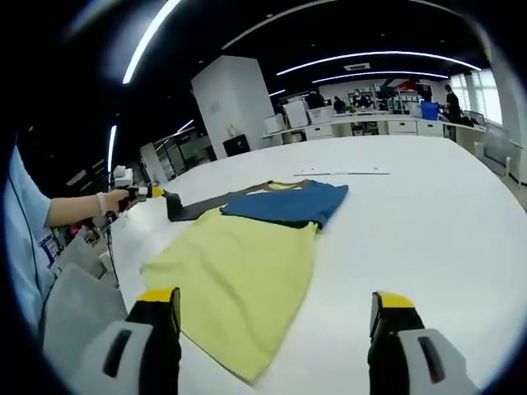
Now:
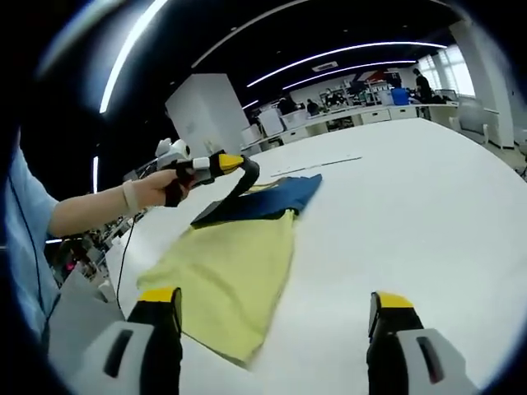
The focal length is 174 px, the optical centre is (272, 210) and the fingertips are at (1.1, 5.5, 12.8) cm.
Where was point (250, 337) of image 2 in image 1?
[258, 356]
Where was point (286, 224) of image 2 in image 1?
[308, 236]
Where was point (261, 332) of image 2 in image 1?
[270, 353]
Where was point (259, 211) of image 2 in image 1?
[279, 216]
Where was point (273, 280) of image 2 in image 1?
[289, 298]
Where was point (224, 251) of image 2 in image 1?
[236, 252]
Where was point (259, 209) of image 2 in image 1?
[280, 213]
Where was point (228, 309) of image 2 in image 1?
[236, 320]
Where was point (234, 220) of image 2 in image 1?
[250, 218]
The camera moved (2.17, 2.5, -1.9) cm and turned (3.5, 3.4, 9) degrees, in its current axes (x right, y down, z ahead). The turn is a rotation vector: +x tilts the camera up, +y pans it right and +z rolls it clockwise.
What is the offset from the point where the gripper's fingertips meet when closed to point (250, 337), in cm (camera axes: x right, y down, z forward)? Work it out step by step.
Same point in image 1: (258, 356)
Lens distortion: too large to triangulate
Estimated depth ≈ 13.2 cm
Right of the camera ≈ -2.0 cm
Down from the camera ≈ 12.1 cm
Offset = (right, down, depth) - fingertips = (-2.0, 12.1, 13.2) - (1.1, 5.5, 12.8) = (-3.1, 6.6, 0.4) cm
If I closed now, would that point be between the fingertips? no
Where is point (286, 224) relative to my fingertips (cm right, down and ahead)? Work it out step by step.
Same point in image 1: (308, 236)
Lens distortion: too large to triangulate
Estimated depth ≈ 26.9 cm
Right of the camera = (x - centre x) · depth / focal length = (286 - 272) · 26.9 / 174 = 2.2 cm
Down from the camera = (y - centre y) · depth / focal length = (224 - 210) · 26.9 / 174 = 2.2 cm
Offset = (right, down, depth) - fingertips = (2.2, 2.2, 26.9) - (1.1, 5.5, 12.8) = (1.1, -3.3, 14.1) cm
If I closed now, would that point be between the fingertips? no
